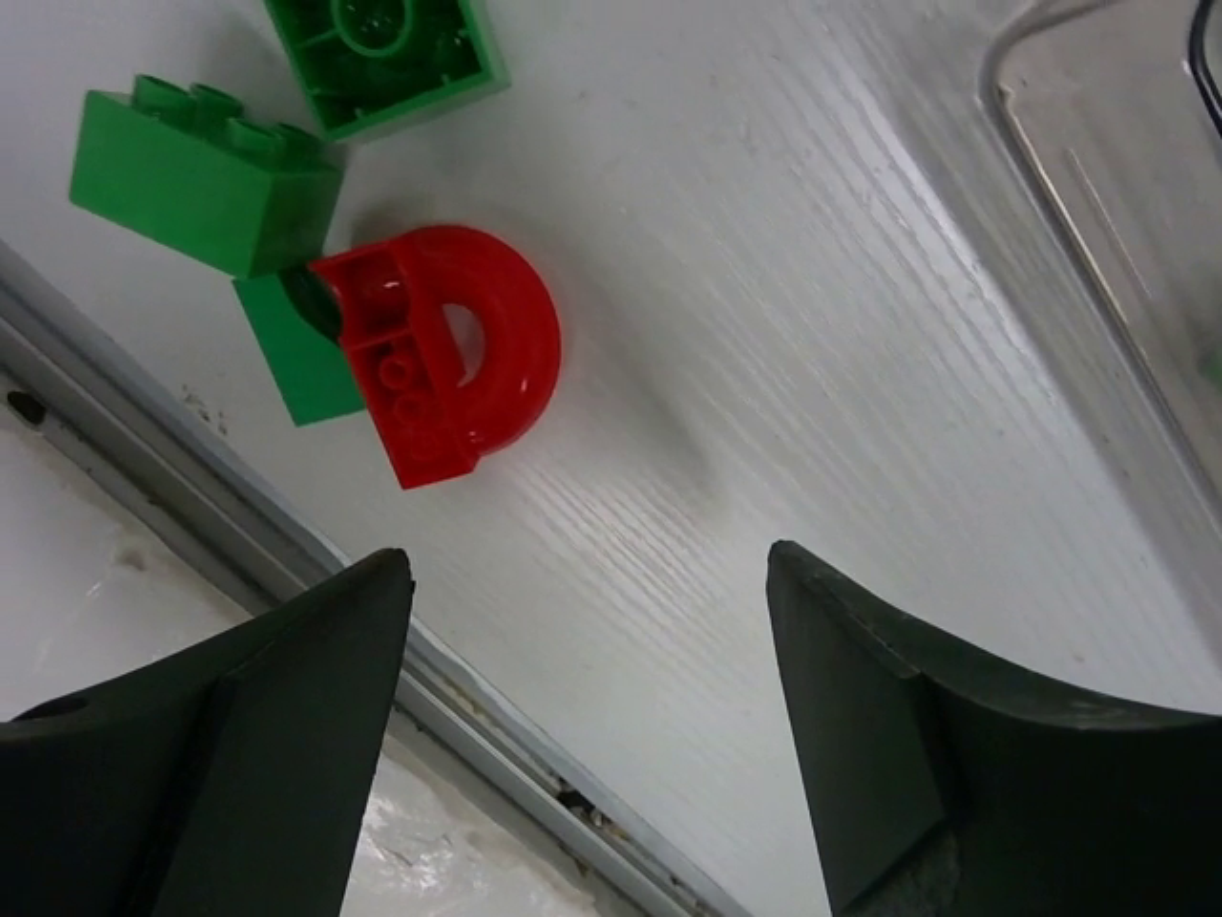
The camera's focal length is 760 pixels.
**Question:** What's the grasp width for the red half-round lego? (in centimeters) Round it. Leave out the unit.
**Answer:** 4

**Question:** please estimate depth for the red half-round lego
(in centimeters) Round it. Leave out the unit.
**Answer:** 15

